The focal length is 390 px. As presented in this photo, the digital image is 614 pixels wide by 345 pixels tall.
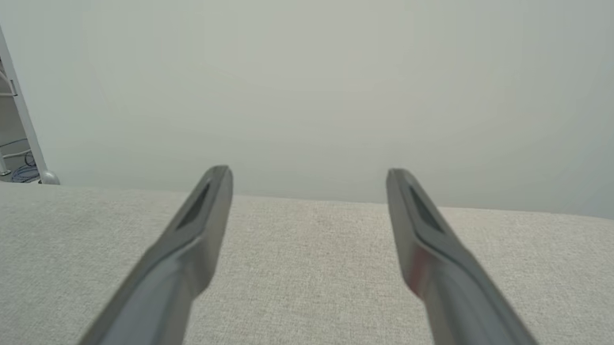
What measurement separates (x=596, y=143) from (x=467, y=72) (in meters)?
0.24

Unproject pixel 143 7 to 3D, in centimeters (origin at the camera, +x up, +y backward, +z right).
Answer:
(28.7, -64.5, -28.5)

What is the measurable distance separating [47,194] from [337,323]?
46.1 cm

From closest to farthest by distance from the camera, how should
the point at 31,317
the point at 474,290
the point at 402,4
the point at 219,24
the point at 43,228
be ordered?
the point at 474,290
the point at 31,317
the point at 43,228
the point at 402,4
the point at 219,24

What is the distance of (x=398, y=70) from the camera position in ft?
2.03

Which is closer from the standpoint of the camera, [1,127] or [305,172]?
[305,172]

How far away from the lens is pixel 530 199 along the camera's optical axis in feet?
2.25

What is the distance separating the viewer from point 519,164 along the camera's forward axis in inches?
25.90

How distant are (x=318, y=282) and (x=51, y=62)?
0.71 m

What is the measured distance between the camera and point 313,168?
28.92 inches

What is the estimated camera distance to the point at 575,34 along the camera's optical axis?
1.797 feet

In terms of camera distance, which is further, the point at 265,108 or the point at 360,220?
the point at 265,108

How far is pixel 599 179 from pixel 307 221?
51.6cm

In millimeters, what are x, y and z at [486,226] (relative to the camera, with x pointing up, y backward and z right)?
(-62, -456, 206)

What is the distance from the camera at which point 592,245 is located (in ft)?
1.39

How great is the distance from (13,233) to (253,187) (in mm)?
410

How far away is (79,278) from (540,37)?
2.169 feet

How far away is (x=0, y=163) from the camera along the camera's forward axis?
4.740ft

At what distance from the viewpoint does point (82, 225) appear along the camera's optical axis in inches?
17.97

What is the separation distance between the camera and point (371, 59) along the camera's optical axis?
61.7 centimetres

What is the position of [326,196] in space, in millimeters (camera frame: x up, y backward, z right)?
(-46, -758, 38)

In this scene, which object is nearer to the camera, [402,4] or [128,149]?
[402,4]

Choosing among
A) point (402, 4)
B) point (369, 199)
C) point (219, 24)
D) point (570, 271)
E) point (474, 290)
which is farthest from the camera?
point (369, 199)
